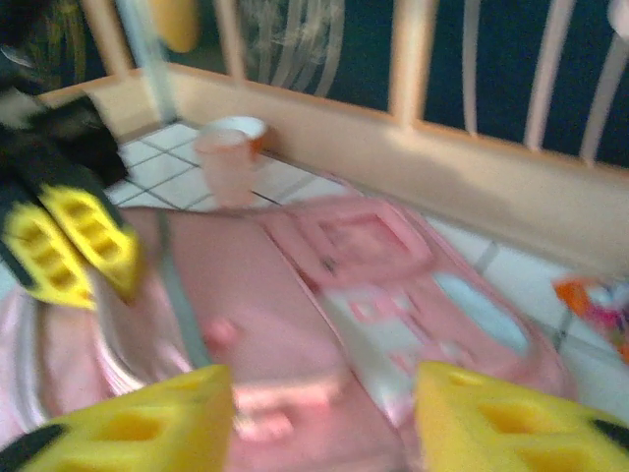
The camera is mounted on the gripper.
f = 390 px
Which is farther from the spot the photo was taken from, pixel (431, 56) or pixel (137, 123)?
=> Pixel (137, 123) is deeper.
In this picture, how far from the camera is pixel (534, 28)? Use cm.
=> The depth is 38.3 cm.
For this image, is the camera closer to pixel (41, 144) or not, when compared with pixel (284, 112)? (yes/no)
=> yes
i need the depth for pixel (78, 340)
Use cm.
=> I'd estimate 18.8 cm.
